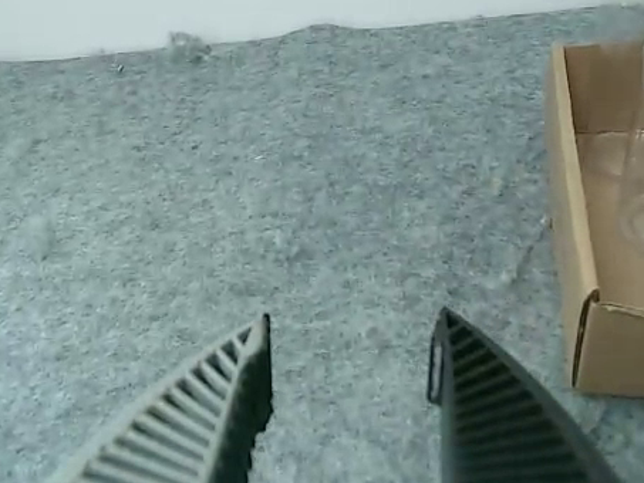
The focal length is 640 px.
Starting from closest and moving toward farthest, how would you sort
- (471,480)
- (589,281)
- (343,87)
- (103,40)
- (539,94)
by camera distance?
(471,480) < (589,281) < (539,94) < (343,87) < (103,40)

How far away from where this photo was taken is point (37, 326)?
0.965 ft

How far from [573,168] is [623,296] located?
0.058 m

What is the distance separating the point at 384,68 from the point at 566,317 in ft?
0.737

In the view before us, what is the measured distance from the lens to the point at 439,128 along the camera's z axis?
346 mm

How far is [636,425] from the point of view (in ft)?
0.690

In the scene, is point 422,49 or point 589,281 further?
point 422,49

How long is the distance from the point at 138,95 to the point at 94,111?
0.100ft

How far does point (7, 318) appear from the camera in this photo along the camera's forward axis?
0.990ft

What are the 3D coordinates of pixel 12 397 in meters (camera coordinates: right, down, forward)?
(-0.126, 0.063, 0.268)

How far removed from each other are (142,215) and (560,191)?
209 mm

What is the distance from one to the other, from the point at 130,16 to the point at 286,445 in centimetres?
36.0

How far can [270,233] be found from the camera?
309mm

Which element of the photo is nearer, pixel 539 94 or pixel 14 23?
pixel 539 94

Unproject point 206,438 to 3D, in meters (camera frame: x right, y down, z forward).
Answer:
(-0.016, 0.027, 0.091)

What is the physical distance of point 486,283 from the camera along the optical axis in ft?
0.867

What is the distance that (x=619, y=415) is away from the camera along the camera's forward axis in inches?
8.41

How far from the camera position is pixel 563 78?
269 millimetres

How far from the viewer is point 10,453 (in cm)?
24.8

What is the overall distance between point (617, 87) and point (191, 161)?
0.740 ft

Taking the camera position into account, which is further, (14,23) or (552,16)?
(14,23)

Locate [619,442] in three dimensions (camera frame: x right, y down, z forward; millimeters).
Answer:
(96, 65, 208)

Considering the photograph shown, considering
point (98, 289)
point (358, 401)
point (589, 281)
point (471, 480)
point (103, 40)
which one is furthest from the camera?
point (103, 40)
